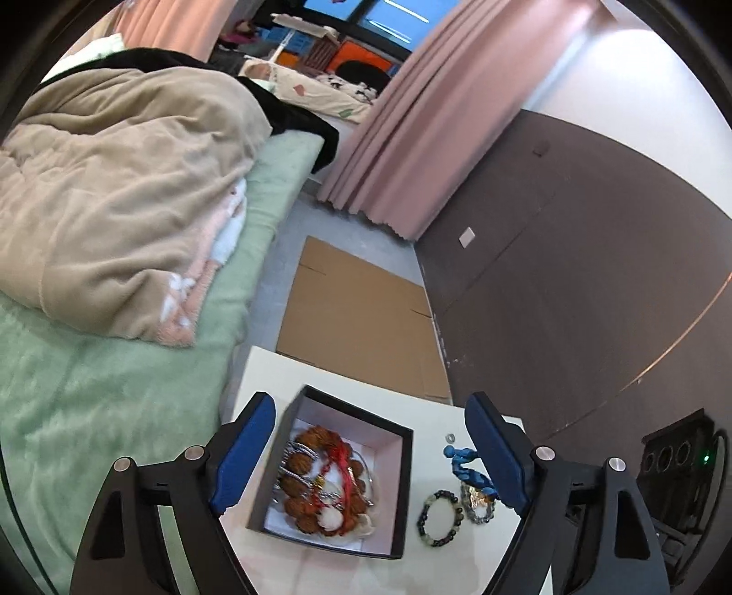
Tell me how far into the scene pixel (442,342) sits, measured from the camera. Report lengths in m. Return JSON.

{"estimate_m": 1.236}

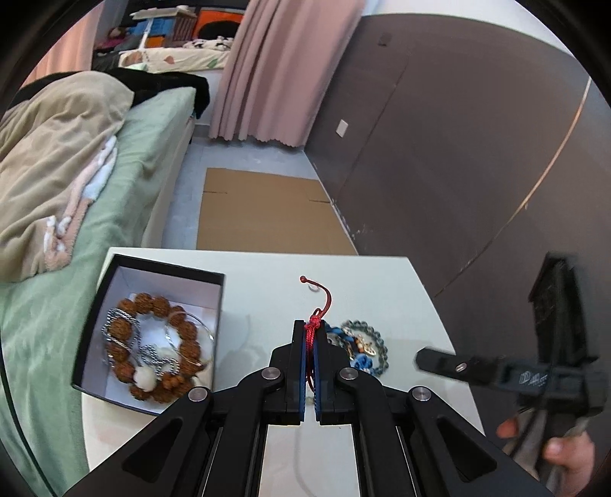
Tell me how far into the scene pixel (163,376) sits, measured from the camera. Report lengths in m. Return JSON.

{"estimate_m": 0.143}

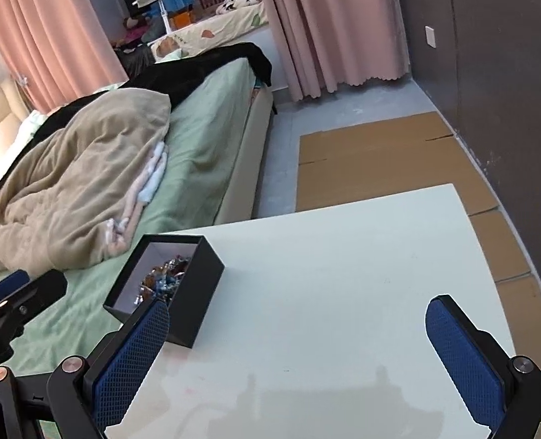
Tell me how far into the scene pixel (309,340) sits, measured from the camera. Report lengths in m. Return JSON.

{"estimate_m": 0.275}

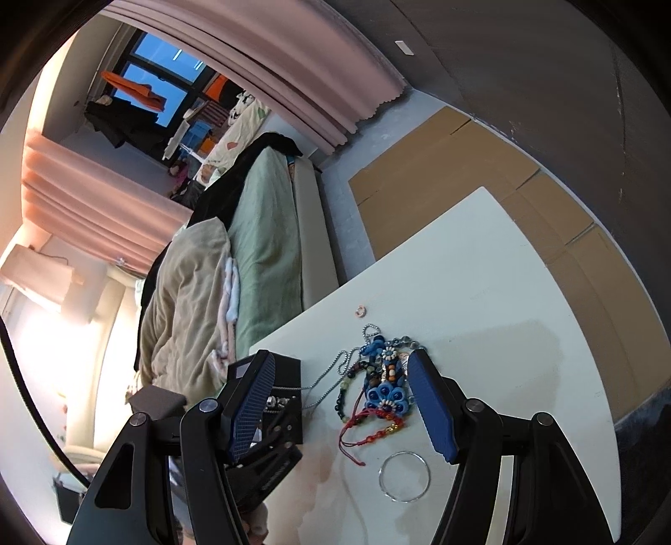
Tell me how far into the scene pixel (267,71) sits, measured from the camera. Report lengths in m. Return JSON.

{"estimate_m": 0.974}

